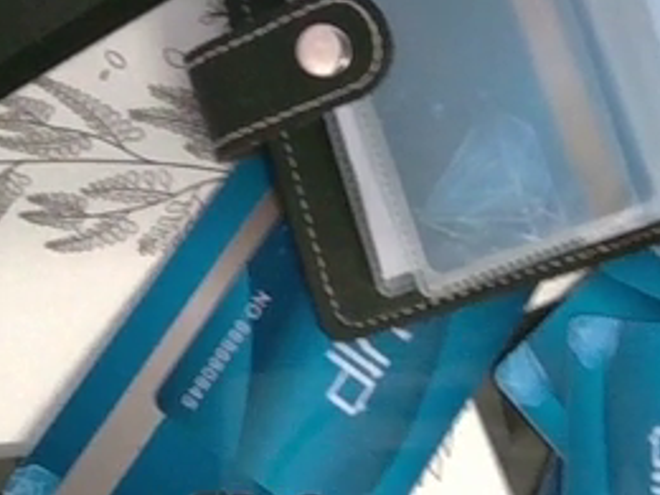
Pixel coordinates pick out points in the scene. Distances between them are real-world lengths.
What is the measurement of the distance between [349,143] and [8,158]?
68 millimetres

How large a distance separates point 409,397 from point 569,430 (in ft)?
0.113

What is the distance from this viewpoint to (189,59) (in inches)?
8.24

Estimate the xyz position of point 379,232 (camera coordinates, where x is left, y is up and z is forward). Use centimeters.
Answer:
(-0.9, 0.3, 22.1)

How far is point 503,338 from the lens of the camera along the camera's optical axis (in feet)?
0.771

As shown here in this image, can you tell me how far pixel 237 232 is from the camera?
224 mm

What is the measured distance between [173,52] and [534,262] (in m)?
0.086

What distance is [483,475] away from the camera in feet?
0.766

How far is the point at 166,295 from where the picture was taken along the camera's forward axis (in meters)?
0.219

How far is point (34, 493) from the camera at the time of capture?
0.686ft

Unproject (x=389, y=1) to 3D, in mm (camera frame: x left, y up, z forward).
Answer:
(-12, 51, 225)

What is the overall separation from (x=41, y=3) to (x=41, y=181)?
0.037 meters

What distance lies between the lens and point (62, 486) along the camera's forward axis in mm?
211

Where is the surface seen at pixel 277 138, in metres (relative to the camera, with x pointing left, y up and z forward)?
(0.011, 0.022, 0.221)

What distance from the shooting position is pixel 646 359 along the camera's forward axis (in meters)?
0.240

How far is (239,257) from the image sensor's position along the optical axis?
0.223 meters

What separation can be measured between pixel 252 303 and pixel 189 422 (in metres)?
0.026

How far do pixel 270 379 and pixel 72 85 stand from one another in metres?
0.071
